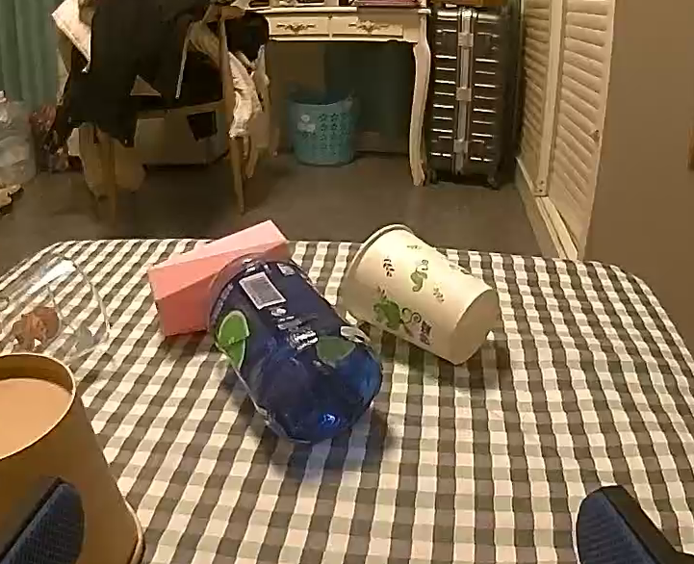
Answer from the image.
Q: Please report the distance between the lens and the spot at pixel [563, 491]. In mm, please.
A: 264
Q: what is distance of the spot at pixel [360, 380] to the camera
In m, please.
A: 0.298
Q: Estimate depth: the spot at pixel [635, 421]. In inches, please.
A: 12.1
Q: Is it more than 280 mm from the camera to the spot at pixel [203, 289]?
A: yes
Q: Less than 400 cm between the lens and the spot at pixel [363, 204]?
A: yes
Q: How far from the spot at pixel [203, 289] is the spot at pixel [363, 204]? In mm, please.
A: 1758
